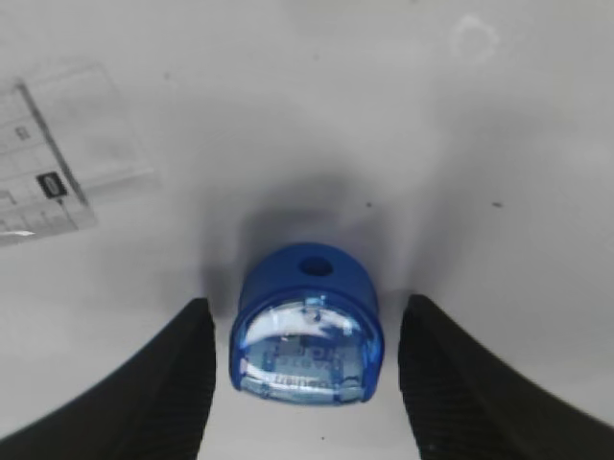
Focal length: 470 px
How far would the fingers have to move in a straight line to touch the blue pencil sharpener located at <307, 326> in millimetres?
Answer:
15 mm
